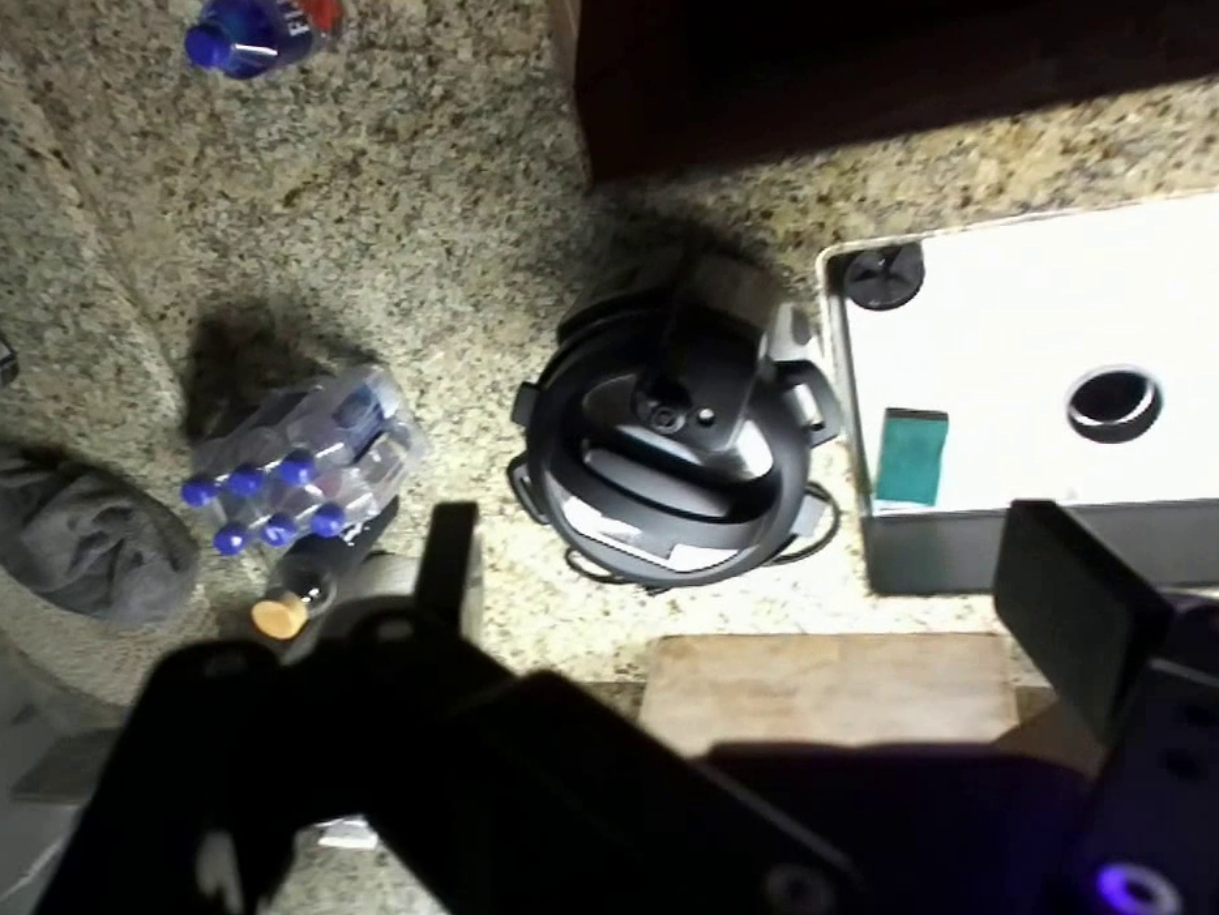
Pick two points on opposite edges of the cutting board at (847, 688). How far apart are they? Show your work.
Real span: about 37.6 cm
Edges: (645, 697), (1008, 681)
Apparent span = sqrt((1008 - 645)^2 + (697 - 681)^2) = 363 px
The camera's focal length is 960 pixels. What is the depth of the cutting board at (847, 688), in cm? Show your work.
Distance = focal length * real span / apparent span = 960 * 37.6 / 363 = 99.4 cm
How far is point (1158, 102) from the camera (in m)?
0.730
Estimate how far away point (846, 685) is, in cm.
101.3
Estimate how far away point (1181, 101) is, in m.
0.725
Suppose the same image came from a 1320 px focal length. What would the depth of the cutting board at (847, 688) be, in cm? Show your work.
Distance = focal length * real span / apparent span = 1320 * 37.6 / 363 = 136.7 cm
